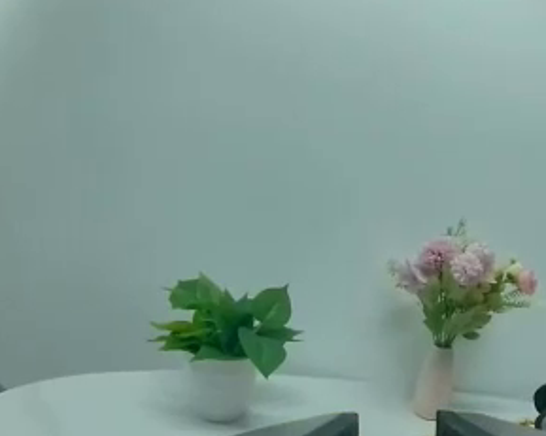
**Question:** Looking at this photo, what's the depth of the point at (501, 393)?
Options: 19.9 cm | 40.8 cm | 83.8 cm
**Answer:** 40.8 cm

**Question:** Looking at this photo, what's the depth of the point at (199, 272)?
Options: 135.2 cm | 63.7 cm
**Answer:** 63.7 cm

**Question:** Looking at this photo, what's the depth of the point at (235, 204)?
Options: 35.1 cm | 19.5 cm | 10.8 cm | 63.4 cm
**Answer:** 63.4 cm

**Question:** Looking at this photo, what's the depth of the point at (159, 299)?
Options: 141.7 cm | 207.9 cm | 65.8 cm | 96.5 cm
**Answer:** 65.8 cm

